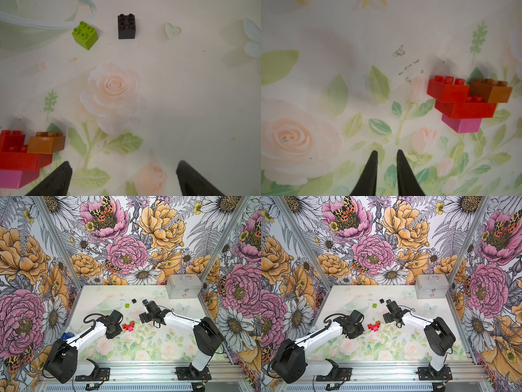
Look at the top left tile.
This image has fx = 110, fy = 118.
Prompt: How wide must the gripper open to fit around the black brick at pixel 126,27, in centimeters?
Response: 3.2 cm

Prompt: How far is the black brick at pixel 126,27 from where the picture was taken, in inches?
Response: 7.8 in

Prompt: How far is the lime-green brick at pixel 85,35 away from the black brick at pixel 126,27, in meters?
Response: 0.074 m

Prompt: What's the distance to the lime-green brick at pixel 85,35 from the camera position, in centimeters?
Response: 18.9 cm

